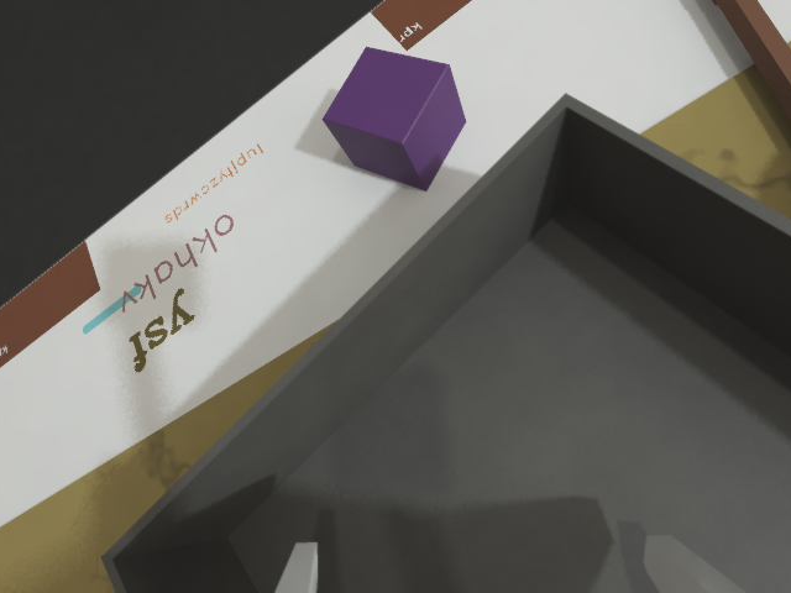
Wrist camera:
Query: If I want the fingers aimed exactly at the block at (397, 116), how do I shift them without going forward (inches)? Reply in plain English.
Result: Move 0.6 in left and 4.2 in up.
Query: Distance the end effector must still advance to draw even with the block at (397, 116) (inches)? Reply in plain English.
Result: About 2.9 in along the axis.
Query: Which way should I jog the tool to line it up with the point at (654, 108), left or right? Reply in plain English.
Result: Right for the point at (654, 108).
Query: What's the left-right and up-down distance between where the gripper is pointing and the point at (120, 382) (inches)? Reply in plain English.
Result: Just 5.2 in left and 0.1 in up.
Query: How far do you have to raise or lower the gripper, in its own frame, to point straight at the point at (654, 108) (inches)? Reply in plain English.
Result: Just 4.3 in up.
